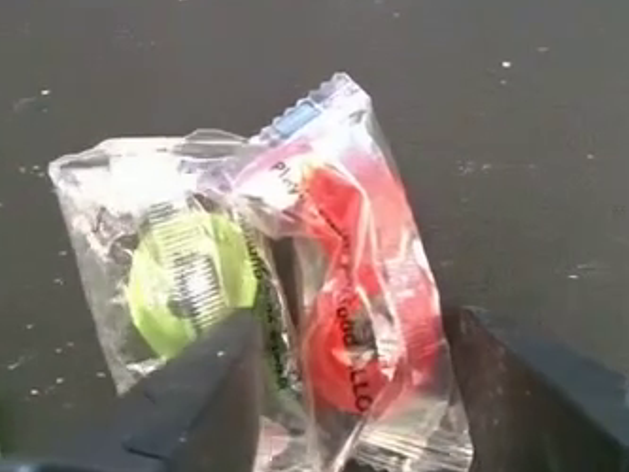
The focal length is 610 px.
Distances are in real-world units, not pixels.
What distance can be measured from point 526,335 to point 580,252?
26 mm

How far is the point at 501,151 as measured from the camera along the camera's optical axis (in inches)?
4.43

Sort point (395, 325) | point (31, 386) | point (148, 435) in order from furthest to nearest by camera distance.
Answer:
point (31, 386), point (395, 325), point (148, 435)

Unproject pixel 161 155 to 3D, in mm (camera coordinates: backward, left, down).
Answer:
(-107, 27, -14)

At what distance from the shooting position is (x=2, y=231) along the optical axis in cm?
12.8

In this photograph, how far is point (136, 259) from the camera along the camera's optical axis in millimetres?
106

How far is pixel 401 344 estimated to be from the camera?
0.098 meters

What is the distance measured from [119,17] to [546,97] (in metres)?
0.088

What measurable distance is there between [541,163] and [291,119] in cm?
4.6

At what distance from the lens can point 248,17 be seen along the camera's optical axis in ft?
0.405

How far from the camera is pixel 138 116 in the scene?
0.125 meters

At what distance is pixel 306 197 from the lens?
9.7cm

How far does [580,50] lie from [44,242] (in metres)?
0.112

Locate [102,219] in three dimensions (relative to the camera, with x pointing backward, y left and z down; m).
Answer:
(-0.109, 0.038, -0.003)

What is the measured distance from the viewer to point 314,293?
98mm

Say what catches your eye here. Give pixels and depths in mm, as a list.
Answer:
- red candy [357,295]: 97 mm
- green candy [186,282]: 102 mm

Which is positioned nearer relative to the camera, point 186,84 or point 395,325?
point 395,325

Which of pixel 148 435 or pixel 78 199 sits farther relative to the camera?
pixel 78 199
